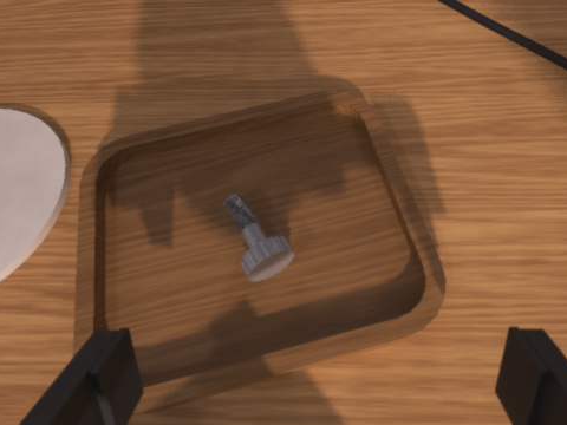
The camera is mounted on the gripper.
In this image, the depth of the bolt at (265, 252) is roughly 13.3 centimeters.
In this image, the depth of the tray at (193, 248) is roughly 15.8 centimeters.
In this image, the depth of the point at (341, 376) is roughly 13.2 centimeters.
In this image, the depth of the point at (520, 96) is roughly 17.7 centimeters.
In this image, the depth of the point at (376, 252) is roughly 14.7 centimeters.
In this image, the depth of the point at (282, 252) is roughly 13.5 centimeters.
